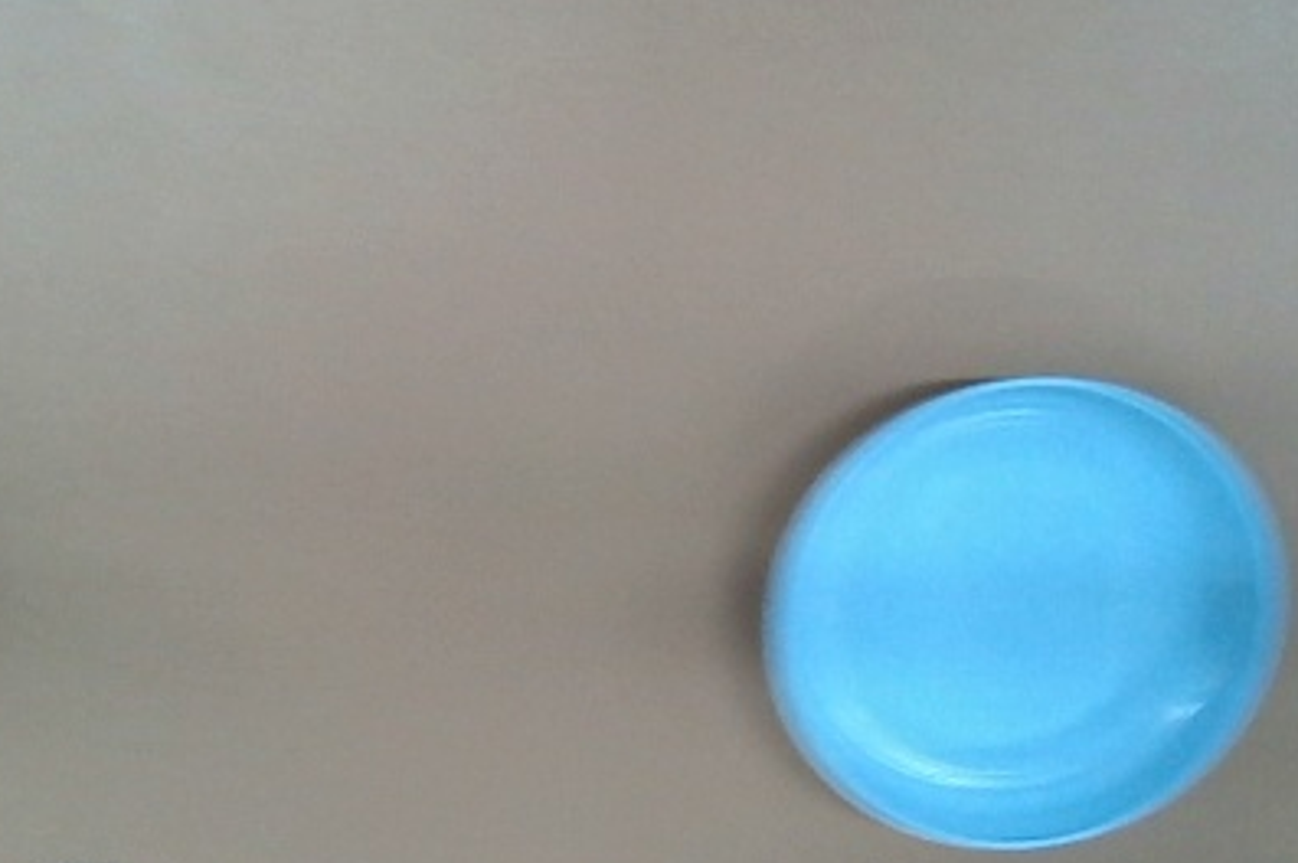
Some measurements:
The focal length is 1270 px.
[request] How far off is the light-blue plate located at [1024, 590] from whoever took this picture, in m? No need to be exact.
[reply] Approximately 0.51 meters.
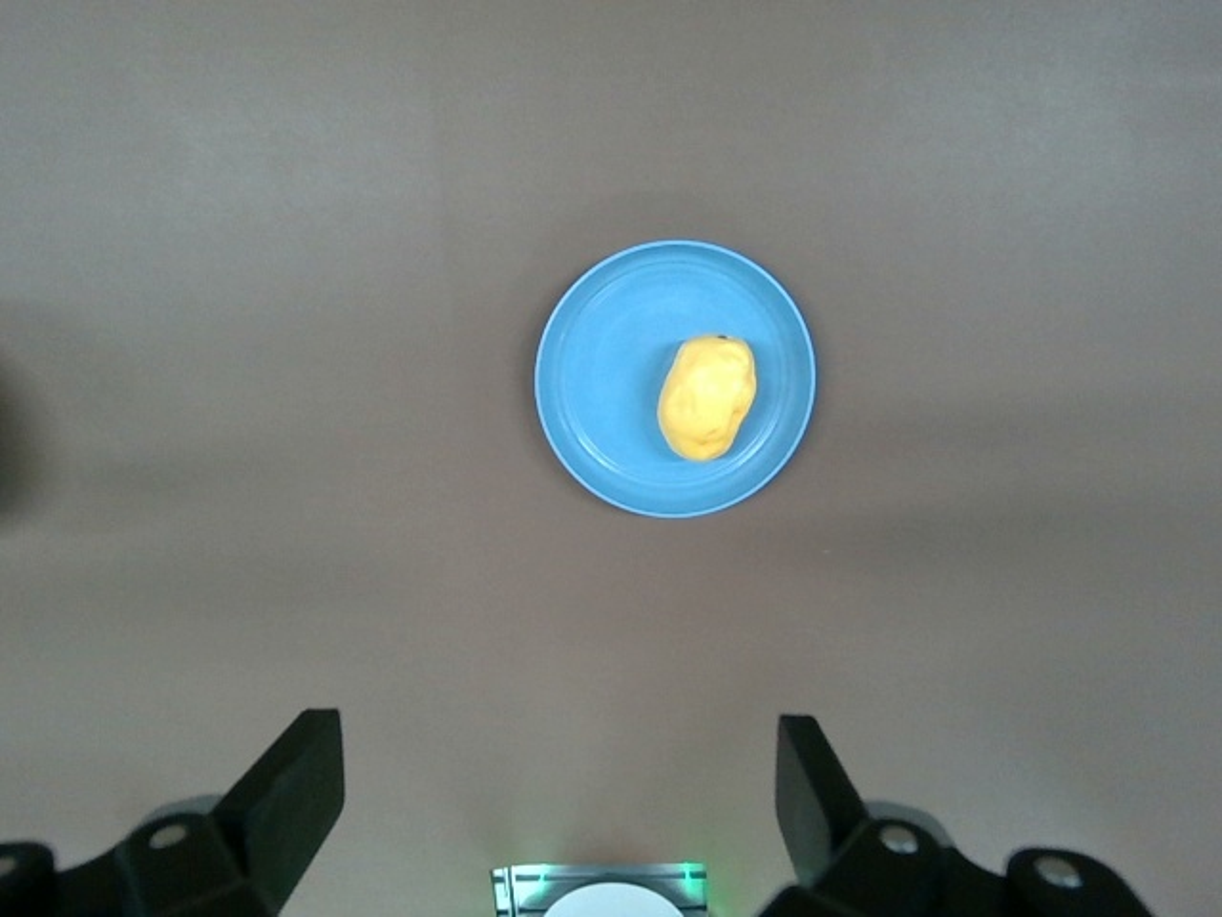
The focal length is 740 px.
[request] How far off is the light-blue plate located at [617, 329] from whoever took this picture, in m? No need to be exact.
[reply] Approximately 0.53 meters.
